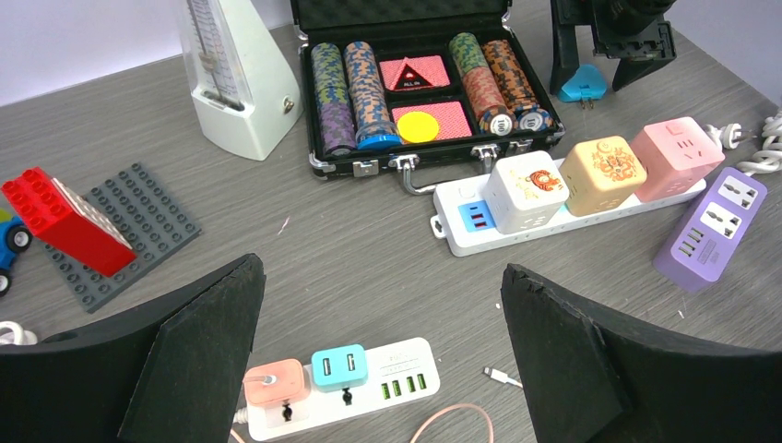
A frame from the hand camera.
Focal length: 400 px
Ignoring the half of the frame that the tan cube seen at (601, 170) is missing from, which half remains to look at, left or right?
right

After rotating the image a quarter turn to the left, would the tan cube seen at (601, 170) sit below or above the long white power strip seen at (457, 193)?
above

